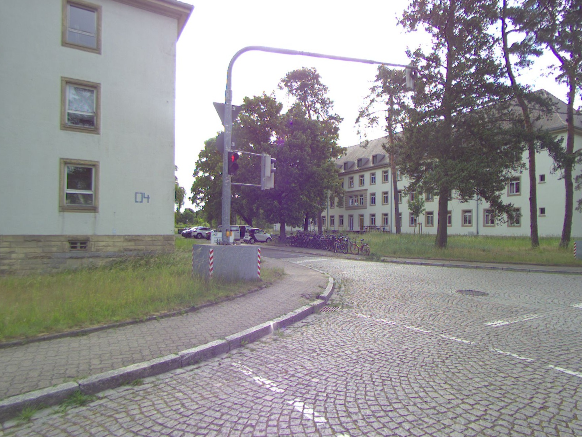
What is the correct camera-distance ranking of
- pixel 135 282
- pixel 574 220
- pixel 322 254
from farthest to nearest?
pixel 574 220 > pixel 322 254 > pixel 135 282

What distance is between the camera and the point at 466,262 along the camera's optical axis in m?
15.8

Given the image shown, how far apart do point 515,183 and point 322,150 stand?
2834 cm

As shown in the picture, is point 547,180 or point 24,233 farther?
point 547,180

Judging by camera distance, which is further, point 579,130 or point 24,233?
point 579,130

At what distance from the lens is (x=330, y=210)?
7333 centimetres

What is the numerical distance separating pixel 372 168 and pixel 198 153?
97.9 ft

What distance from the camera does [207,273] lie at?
8.62 m

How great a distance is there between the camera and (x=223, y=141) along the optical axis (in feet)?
31.7

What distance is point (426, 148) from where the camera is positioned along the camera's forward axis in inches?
898

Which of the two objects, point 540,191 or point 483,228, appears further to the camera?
point 483,228

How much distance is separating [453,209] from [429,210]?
6075 millimetres

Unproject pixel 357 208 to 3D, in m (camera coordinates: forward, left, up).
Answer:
(66.12, -12.16, 1.73)

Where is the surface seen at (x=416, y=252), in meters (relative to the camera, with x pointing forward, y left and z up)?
(18.98, -6.61, -1.73)

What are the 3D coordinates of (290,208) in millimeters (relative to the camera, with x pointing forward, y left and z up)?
(31003, 97, 857)

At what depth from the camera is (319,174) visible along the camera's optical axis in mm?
29349

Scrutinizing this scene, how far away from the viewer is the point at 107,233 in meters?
16.4

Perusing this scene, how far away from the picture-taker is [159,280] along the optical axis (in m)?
6.97

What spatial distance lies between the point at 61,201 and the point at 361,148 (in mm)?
64174

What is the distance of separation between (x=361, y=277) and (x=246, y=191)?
62.6 feet

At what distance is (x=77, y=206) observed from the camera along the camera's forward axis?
15.8 meters

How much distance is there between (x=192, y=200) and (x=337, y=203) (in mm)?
24677

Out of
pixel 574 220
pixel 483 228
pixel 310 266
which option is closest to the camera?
pixel 310 266
